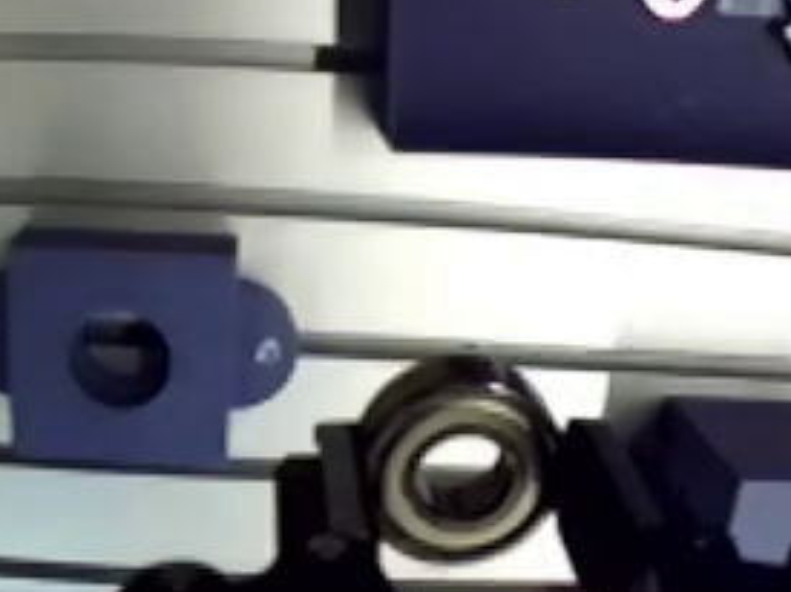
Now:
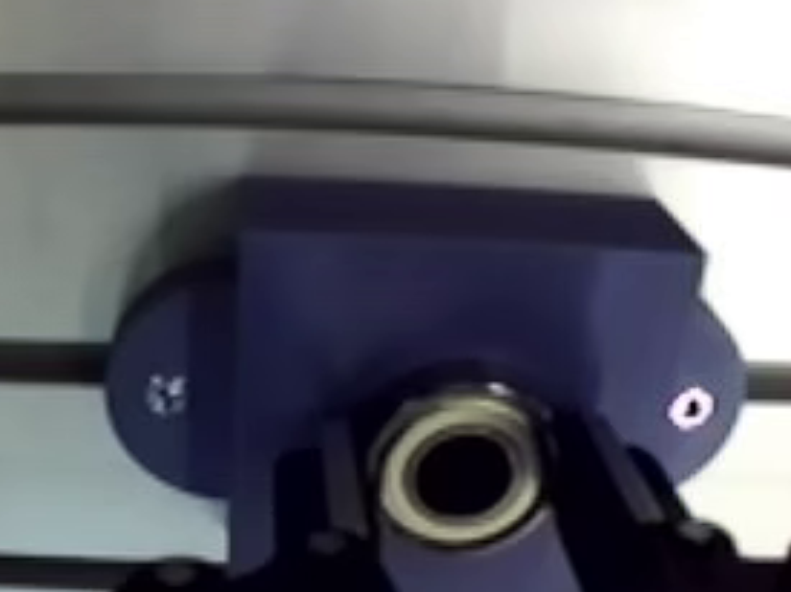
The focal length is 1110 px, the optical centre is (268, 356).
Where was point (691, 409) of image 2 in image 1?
[268, 353]
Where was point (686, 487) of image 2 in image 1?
[289, 408]
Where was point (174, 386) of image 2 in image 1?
out of view
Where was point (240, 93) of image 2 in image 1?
[24, 186]
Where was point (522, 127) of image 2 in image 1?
[166, 202]
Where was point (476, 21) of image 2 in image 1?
[133, 148]
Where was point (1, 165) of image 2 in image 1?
out of view
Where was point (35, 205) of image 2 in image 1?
out of view
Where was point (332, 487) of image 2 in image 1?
on the gripper
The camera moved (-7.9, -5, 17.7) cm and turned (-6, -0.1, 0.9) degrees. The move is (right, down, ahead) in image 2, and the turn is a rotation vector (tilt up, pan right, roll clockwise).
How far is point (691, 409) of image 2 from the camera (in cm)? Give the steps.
In image 1: (268, 353)
Lens distortion: too large to triangulate
Depth ≈ 19.9 cm
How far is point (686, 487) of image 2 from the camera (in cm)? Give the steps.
In image 1: (289, 408)
Lens distortion: too large to triangulate
Depth ≈ 21.8 cm
